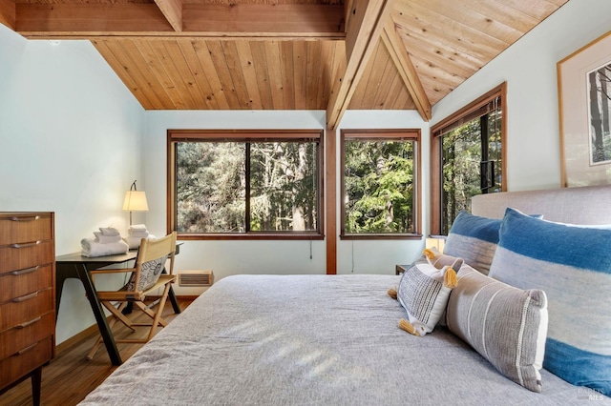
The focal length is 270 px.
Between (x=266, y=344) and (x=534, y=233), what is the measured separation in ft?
3.49

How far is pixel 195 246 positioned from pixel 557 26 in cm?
362

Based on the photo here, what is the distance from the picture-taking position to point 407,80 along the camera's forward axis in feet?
9.25

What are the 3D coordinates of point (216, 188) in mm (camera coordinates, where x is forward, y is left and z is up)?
(3383, 1116, 185)

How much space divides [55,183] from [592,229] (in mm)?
3178

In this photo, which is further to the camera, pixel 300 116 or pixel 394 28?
pixel 300 116

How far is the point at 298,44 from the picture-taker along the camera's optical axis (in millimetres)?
2537

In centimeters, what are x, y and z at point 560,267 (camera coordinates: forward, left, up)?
(84, -79, -20)

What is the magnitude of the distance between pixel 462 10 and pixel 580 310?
1.97 metres

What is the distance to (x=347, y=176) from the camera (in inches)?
132

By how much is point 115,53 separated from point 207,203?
175 cm

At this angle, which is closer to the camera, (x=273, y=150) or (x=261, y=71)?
(x=261, y=71)

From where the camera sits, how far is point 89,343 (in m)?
2.28

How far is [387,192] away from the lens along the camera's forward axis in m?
3.35

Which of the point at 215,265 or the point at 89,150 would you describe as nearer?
the point at 89,150

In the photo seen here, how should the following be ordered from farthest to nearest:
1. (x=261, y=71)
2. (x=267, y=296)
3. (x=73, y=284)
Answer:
(x=261, y=71) → (x=73, y=284) → (x=267, y=296)

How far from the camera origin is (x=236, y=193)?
133 inches

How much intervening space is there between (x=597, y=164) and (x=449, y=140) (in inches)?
67.8

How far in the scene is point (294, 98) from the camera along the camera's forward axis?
316 cm

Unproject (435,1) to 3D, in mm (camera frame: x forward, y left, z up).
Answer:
(1891, -910, 1410)

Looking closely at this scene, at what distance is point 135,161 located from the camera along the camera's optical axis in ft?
10.4

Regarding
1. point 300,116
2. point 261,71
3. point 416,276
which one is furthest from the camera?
point 300,116

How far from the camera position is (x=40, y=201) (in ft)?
6.67
